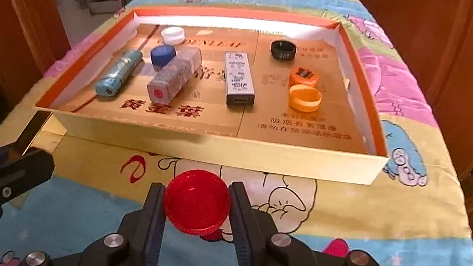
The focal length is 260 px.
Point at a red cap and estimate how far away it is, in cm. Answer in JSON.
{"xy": [197, 197], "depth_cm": 11.8}
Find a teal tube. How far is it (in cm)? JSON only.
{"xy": [109, 85], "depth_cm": 24.9}
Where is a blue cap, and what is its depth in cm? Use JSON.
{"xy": [162, 54], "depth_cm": 29.1}
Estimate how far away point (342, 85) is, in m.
0.245
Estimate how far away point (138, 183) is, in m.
0.188
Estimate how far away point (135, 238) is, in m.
0.081
